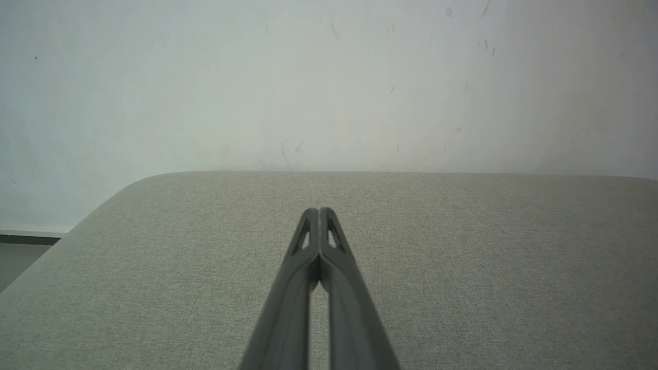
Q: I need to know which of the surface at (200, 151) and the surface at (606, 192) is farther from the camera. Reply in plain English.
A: I'd go with the surface at (200, 151).
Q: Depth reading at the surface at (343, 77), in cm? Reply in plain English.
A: The surface at (343, 77) sits about 51.1 cm away.
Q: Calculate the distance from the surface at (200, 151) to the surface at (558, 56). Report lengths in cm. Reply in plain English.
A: 78.1 cm or so.
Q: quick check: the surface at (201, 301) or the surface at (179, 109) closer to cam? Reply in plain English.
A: The surface at (201, 301) is nearer the lens.
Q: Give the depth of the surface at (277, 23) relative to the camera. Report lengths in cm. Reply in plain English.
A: 46.5 cm from the camera.
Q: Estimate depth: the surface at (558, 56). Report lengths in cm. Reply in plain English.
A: Estimated at 46.8 cm.
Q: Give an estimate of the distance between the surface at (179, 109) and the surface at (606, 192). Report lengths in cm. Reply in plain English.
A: I get 82.8 cm.
